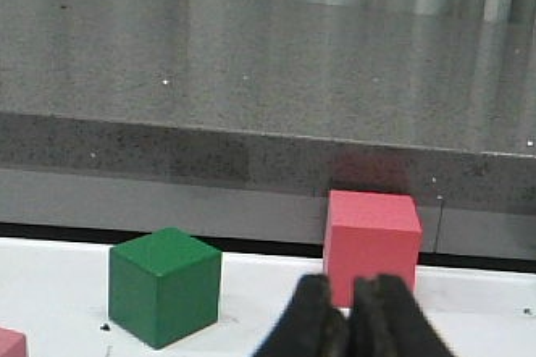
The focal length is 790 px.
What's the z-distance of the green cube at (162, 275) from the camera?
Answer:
17.6 inches.
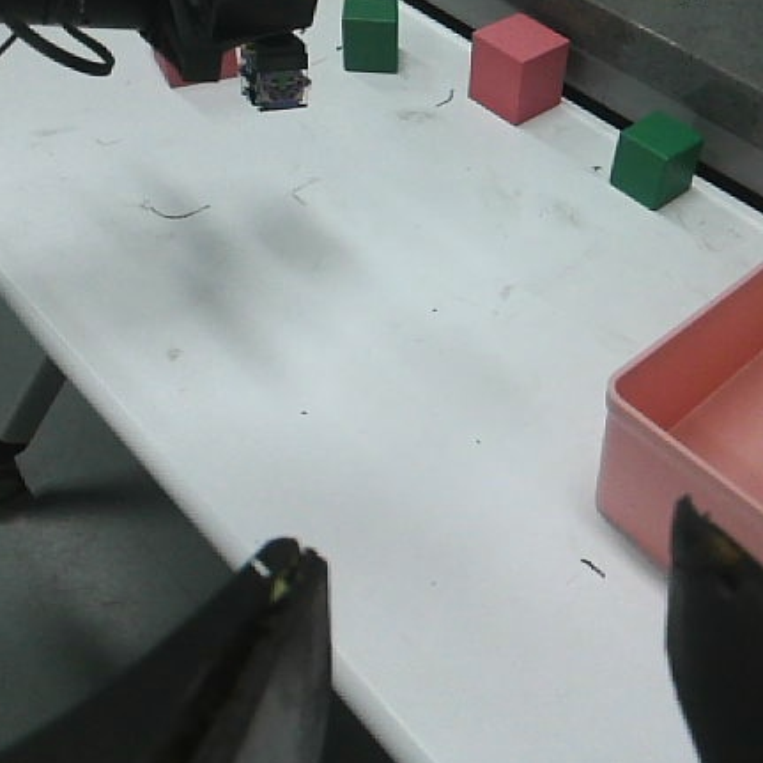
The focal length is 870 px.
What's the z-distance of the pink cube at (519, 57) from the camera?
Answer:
28.0 inches.
